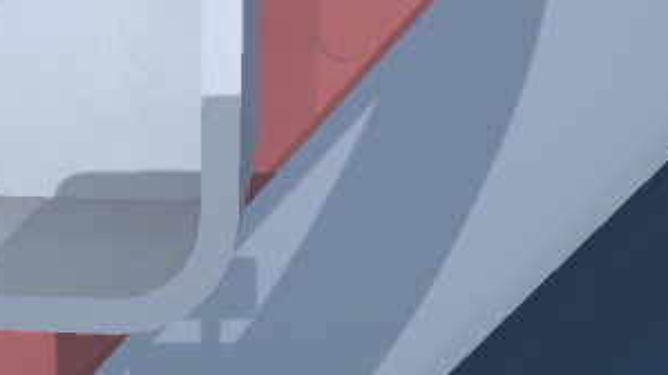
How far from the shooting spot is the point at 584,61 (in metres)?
0.806

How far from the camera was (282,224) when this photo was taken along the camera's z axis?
81.4cm

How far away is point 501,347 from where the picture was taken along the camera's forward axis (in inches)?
31.76

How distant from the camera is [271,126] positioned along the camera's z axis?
0.157m

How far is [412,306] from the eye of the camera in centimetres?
83.7
